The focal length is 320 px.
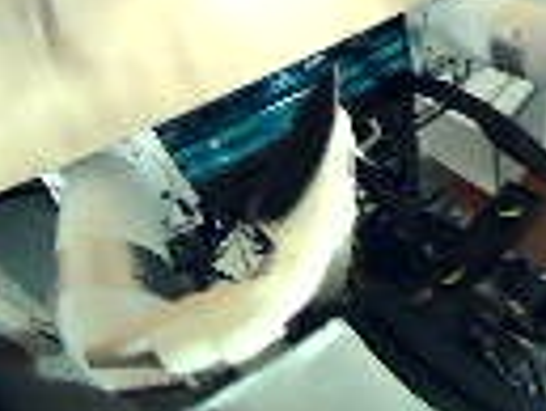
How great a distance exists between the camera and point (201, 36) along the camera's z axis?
24.5cm

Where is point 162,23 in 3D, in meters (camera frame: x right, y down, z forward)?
(-0.092, -0.122, 0.230)

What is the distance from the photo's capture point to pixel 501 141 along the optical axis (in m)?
0.239

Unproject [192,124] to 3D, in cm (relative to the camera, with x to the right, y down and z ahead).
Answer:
(-8.3, -7.4, 34.9)

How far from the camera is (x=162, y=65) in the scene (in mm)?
253

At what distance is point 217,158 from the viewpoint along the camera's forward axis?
1.282ft

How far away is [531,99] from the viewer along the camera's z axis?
2.985ft

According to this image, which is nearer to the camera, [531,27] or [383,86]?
[531,27]

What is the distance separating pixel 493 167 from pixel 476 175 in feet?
0.543

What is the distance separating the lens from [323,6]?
0.255 meters

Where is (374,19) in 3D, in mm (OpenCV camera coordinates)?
(97, -180, 281)

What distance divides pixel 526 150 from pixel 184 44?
29.3 centimetres

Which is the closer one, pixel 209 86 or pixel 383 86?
pixel 209 86

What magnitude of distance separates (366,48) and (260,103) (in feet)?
0.474

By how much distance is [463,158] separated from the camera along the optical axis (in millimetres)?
1216

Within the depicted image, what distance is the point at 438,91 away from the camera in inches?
11.85

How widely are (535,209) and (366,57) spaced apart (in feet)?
0.865

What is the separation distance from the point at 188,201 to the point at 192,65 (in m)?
0.179

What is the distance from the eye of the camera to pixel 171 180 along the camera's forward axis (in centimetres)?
37.2

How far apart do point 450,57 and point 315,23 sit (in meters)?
0.226

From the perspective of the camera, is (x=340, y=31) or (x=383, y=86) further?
(x=383, y=86)
